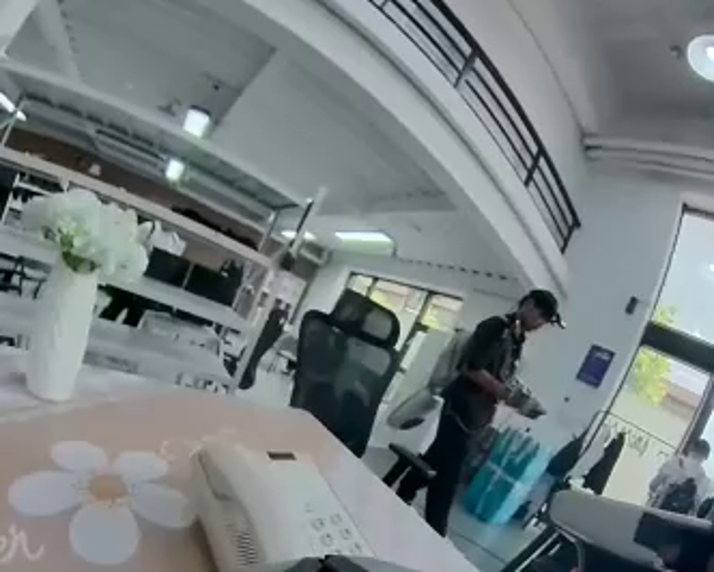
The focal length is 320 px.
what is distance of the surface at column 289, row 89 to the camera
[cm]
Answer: Estimated at 263.7 cm.
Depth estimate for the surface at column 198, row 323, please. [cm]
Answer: I'd estimate 250.3 cm.
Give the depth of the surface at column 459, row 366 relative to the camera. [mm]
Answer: Looks like 1545 mm.
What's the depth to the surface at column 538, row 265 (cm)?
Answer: Looks like 336.5 cm.
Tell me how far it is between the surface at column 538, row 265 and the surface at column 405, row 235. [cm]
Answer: approx 189.2 cm
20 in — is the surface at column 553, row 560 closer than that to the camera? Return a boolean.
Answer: False
